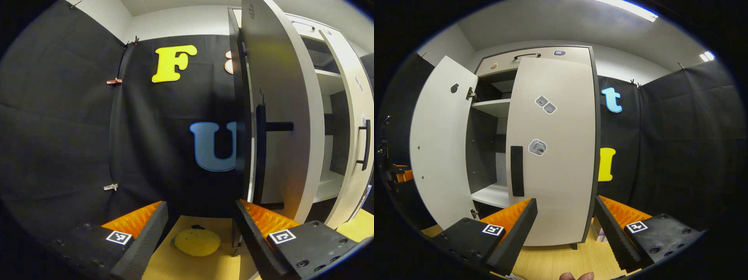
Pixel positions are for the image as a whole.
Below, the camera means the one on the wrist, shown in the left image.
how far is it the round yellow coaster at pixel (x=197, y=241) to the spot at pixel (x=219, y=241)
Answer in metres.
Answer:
That's roughly 0.10 m.
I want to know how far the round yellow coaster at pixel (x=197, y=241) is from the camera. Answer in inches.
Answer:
18 in from the camera.
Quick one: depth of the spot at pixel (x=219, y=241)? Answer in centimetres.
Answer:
It's roughly 47 cm from the lens.
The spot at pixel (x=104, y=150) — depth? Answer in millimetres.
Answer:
The camera is 678 mm from the spot at pixel (x=104, y=150).
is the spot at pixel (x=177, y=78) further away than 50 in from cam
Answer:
nope
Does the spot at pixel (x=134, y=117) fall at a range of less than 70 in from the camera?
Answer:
yep
